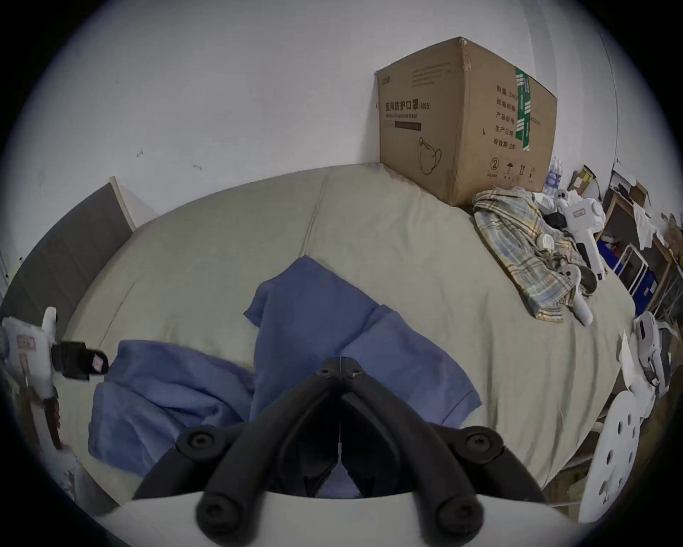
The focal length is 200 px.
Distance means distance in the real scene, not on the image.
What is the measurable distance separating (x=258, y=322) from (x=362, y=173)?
2.384 feet

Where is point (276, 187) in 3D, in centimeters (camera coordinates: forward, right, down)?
(71.5, -25.1, -33.6)

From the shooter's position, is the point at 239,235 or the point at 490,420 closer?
the point at 490,420

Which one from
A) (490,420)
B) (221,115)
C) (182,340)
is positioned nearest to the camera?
(490,420)

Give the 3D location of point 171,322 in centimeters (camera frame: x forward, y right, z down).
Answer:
(25.8, -29.0, 8.3)

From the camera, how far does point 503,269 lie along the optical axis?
0.967 feet

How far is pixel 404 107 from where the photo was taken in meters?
0.560

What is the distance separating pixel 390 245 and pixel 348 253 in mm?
81

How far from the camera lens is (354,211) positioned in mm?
481

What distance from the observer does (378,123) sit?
2.664 ft

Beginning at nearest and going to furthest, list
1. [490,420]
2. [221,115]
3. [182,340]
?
[490,420] < [182,340] < [221,115]

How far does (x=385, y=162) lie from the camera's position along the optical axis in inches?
34.64

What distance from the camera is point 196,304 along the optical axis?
0.286 meters

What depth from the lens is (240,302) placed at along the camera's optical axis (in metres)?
0.285

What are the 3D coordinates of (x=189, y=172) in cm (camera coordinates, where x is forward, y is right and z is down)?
(74.3, -76.9, -51.0)

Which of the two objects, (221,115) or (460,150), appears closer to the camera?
(460,150)

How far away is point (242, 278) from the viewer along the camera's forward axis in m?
0.327

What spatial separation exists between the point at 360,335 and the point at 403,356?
5.3 centimetres

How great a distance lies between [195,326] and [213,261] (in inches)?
6.72

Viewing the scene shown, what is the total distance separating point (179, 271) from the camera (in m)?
0.365

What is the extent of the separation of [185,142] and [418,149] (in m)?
1.039

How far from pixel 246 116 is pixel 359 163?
60.3cm
